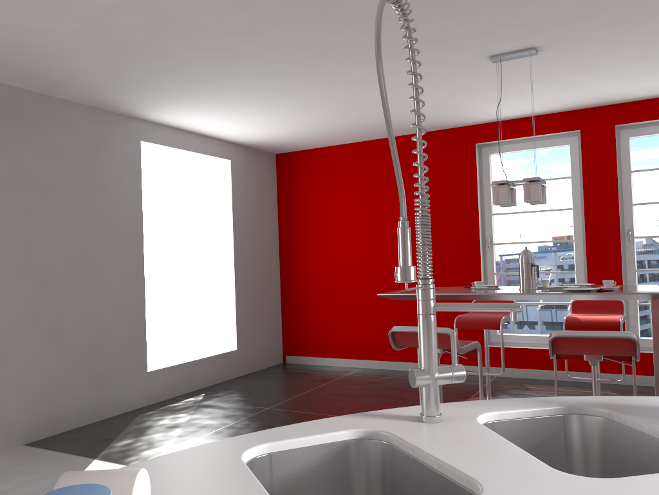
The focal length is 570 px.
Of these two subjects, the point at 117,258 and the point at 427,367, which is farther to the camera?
the point at 117,258

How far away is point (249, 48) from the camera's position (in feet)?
11.9

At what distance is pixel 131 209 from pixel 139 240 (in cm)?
29

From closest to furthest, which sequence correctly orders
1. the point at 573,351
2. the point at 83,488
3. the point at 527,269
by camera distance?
1. the point at 83,488
2. the point at 573,351
3. the point at 527,269

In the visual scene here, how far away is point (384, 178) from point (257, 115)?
180 cm

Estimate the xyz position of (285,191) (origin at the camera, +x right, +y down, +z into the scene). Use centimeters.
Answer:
(-55, -69, 707)

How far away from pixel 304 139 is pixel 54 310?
3.19 metres

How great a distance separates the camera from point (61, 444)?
4091 millimetres

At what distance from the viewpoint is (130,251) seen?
5049 millimetres

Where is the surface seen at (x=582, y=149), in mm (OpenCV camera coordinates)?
(2418, -937, 5449)

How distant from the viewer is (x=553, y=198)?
18.7 ft

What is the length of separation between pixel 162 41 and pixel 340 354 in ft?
14.0

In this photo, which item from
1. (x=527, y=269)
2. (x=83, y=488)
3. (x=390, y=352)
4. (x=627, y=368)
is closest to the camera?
(x=83, y=488)

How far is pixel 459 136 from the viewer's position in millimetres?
6025

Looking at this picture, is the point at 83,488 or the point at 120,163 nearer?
the point at 83,488

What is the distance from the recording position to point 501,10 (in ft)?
10.5

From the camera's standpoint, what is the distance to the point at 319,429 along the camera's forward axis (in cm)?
122

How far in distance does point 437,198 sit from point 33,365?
13.5 ft

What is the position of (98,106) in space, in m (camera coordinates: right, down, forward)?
(-1.94, -1.18, 4.77)

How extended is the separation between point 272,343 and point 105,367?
8.04 ft

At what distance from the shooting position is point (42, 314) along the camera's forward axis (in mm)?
4290

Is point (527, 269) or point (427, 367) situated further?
point (527, 269)

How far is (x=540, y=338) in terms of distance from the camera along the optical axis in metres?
5.73
